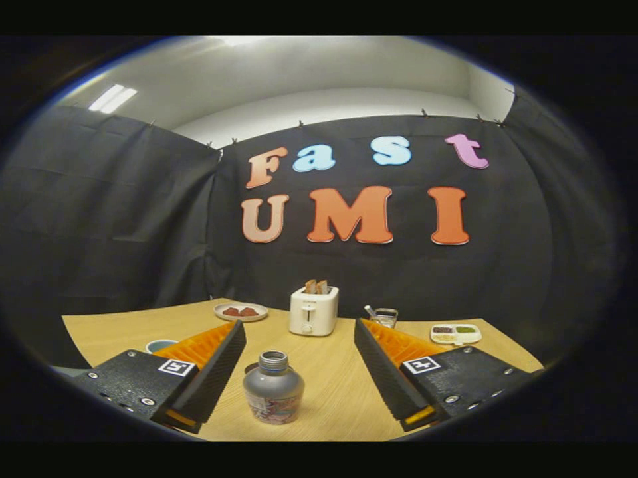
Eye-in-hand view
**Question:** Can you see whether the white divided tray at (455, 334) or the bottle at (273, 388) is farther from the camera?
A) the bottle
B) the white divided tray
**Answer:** B) the white divided tray

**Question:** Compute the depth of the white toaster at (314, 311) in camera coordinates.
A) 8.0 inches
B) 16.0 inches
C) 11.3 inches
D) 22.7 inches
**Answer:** D) 22.7 inches

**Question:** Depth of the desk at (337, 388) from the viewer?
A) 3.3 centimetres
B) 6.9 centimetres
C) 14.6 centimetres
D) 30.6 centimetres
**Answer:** D) 30.6 centimetres

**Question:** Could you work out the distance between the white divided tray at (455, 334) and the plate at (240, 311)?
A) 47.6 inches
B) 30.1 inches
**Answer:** B) 30.1 inches

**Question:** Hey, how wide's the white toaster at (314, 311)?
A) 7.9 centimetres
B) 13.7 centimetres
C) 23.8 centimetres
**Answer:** B) 13.7 centimetres

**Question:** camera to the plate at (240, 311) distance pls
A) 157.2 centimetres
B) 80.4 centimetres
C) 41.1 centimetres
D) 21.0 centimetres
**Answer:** B) 80.4 centimetres

